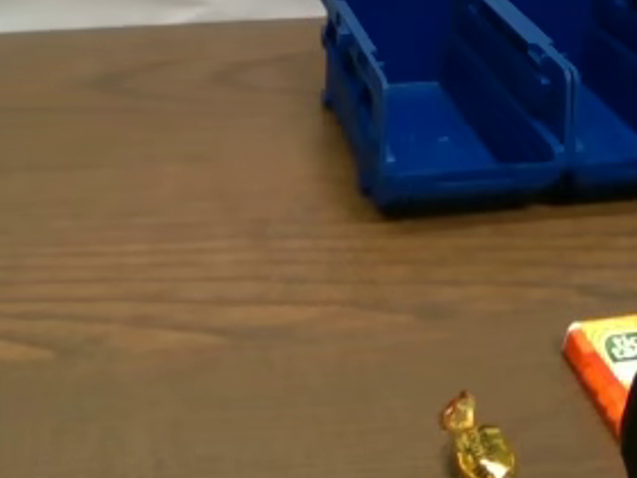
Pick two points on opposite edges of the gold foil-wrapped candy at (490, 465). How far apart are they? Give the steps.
True span ≈ 2.0 cm
Opposite edges: (461, 475), (515, 457)
Span in pixels = √((515 − 461)² + (475 − 457)²) = 57 px
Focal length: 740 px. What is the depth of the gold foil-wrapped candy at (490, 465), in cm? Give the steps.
Distance = focal length × true span ÷ span in pixels = 740 × 2.0 ÷ 57 = 26.0 cm
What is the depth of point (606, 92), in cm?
48.8
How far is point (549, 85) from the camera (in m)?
0.38
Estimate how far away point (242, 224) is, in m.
0.39
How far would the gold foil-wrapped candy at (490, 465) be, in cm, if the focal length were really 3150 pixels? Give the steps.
Distance = focal length × true span ÷ span in pixels = 3150 × 2.0 ÷ 57 = 110.5 cm
